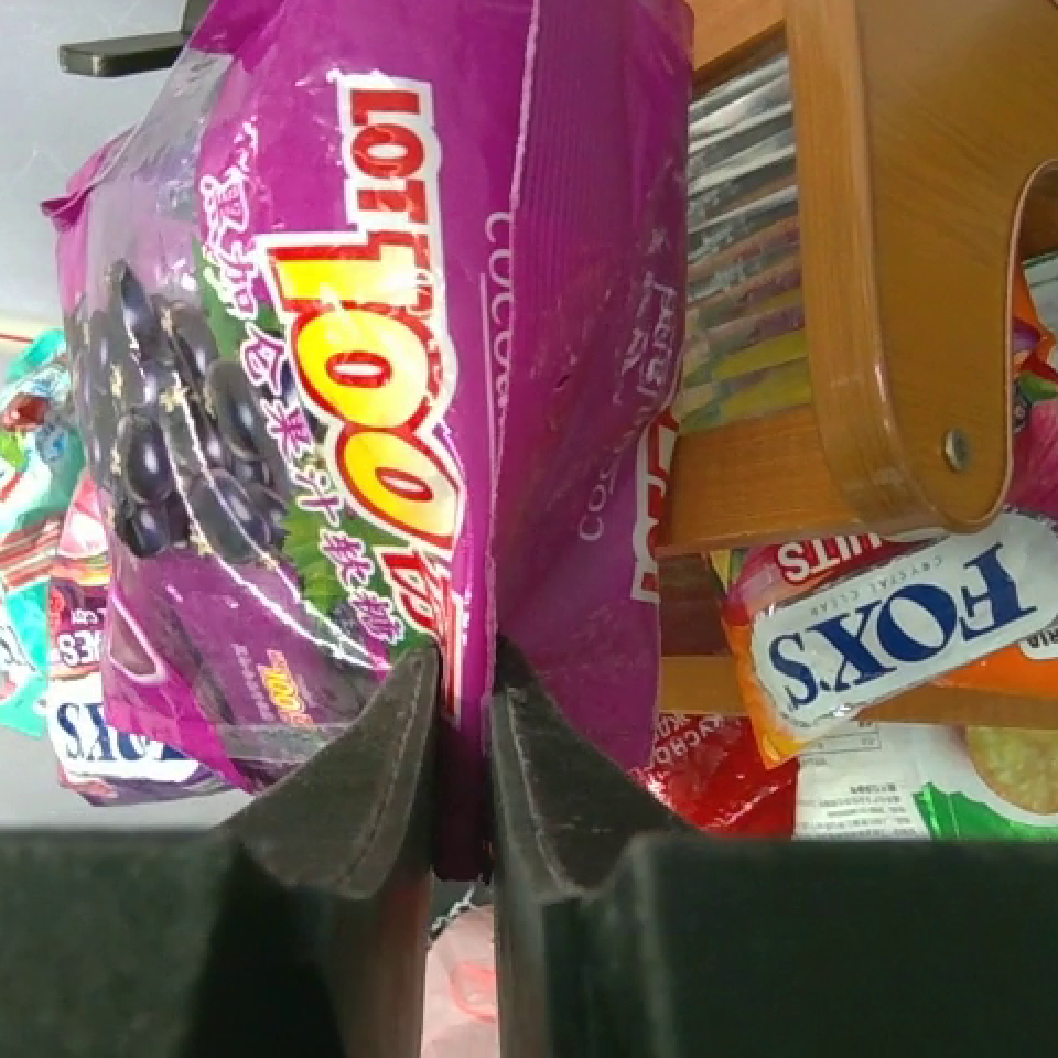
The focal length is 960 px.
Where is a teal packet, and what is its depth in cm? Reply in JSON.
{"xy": [29, 468], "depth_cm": 37.3}
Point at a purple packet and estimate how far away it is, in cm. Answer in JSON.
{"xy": [373, 292], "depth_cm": 12.2}
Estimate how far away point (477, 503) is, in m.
0.121
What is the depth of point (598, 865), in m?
0.069
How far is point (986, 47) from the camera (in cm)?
15.5
